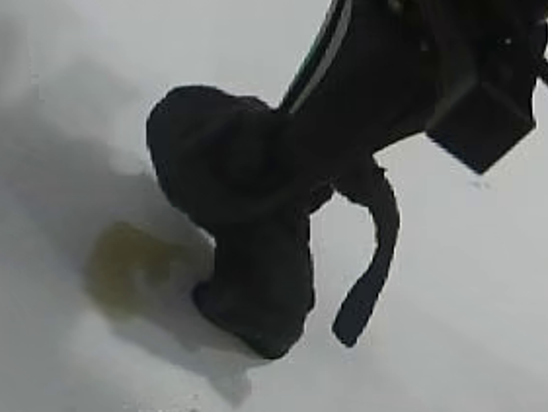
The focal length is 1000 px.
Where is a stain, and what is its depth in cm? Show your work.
Pixel: (127, 260)
Edges: (99, 235), (150, 284)
Span in pixels = √((150 - 99)² + (284 - 235)²) = 71 px
True span ≈ 2.7 cm
Distance from the camera = focal length · true span / span in pixels = 1000 · 2.7 / 71 = 38.0 cm
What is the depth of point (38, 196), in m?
0.374
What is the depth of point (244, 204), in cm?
35.2
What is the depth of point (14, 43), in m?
0.393
